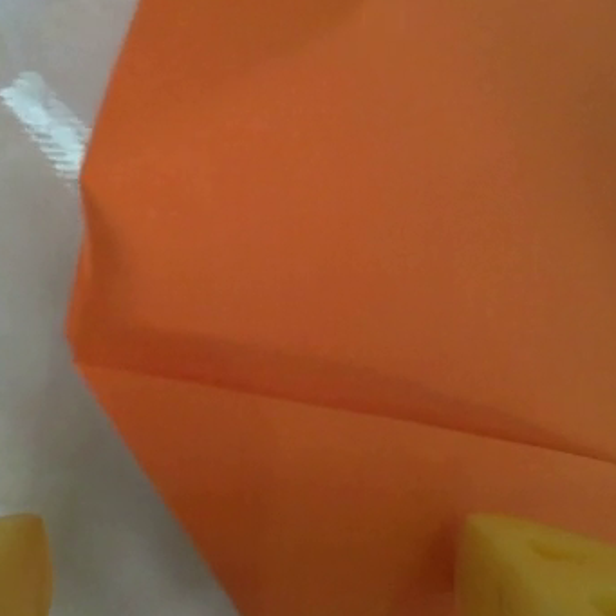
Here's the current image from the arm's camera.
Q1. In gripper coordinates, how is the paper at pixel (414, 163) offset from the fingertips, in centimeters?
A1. right 2.4, then up 4.1, then forward 3.6

